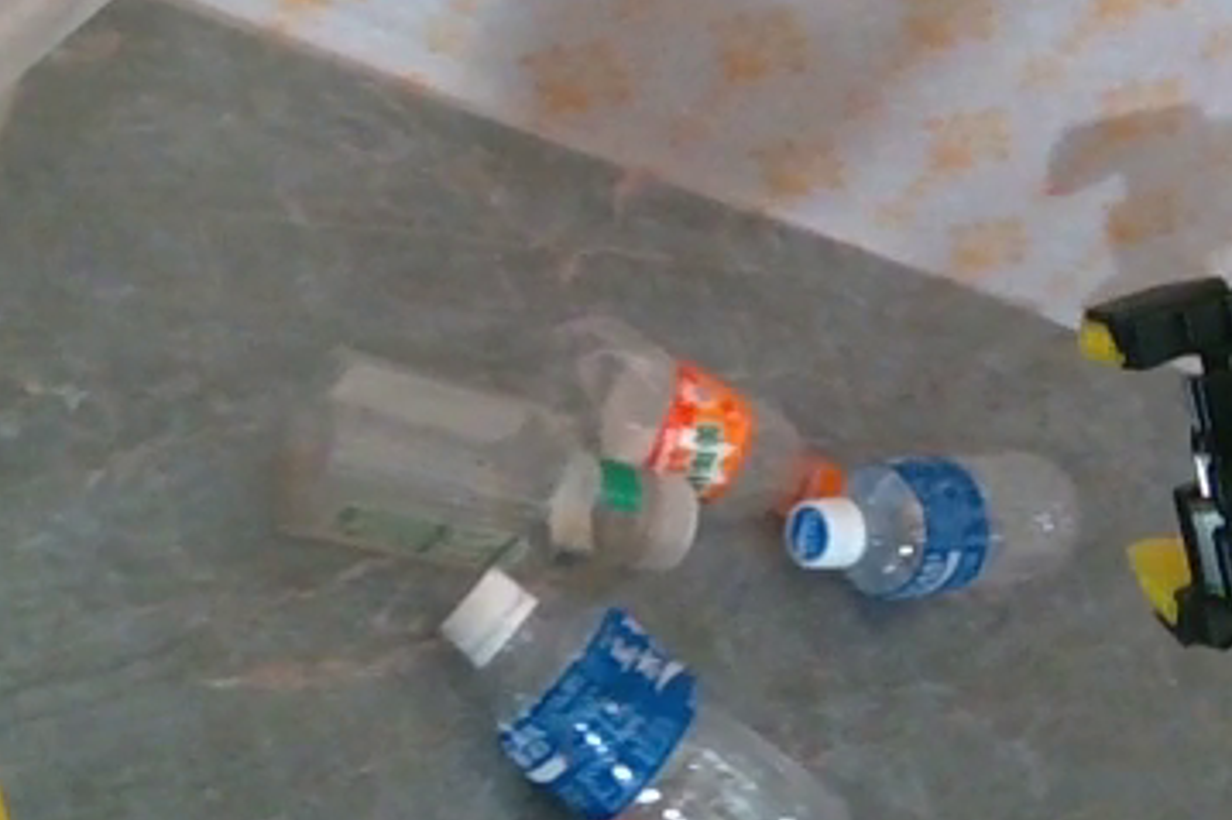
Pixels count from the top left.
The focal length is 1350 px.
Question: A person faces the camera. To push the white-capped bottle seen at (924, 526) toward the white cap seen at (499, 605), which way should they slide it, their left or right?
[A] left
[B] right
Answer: [B]

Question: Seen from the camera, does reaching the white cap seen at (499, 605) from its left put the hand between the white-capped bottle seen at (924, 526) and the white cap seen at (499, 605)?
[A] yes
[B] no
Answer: [B]

